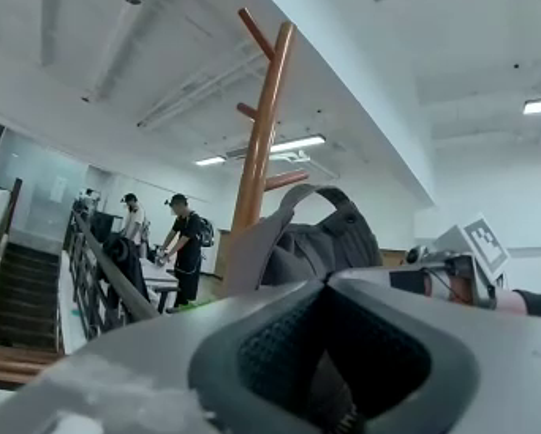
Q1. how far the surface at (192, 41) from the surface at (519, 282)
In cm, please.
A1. 581.2 centimeters.

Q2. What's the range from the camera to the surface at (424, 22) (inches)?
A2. 60.3 inches.

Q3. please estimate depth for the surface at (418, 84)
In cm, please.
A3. 240.7 centimeters.

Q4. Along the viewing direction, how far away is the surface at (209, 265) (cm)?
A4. 652.1 centimeters.

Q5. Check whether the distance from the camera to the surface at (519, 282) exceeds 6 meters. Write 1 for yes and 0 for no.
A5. 0

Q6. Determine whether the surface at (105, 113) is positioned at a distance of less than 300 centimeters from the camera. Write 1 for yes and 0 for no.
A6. 0

